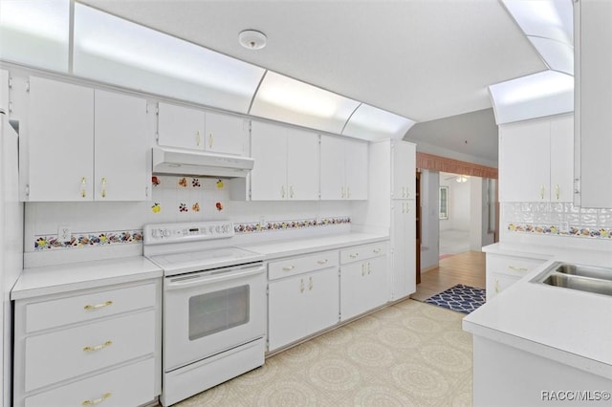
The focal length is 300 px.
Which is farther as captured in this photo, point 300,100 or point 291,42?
point 300,100

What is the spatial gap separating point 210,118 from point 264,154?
63 centimetres

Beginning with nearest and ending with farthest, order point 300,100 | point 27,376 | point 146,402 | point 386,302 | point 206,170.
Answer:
point 27,376, point 146,402, point 206,170, point 300,100, point 386,302

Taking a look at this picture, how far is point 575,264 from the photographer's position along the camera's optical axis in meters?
2.27

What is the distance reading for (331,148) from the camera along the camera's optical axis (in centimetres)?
378

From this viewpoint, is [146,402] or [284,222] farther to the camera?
[284,222]

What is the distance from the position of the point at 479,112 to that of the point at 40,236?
503cm

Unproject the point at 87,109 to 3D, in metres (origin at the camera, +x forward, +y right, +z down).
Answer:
(2.16, -1.56, -0.67)

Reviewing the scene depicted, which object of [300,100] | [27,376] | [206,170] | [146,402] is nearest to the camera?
[27,376]

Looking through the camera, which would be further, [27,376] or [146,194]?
[146,194]

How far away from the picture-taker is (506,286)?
2885mm

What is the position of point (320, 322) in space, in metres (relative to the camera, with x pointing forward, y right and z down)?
(3.16, 0.15, 1.24)

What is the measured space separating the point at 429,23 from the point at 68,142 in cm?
256

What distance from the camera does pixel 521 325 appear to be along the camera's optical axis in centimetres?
127

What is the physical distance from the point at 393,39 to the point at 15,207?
2657mm

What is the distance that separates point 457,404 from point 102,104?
3.34 metres

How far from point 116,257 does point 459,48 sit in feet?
10.4

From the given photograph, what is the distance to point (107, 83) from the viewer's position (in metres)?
2.29

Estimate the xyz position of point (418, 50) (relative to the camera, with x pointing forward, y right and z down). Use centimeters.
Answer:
(230, 85, -116)

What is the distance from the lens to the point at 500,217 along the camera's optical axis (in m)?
3.52

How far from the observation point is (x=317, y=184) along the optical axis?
11.9ft

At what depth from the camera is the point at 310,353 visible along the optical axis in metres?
2.87

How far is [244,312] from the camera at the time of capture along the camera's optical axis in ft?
8.43
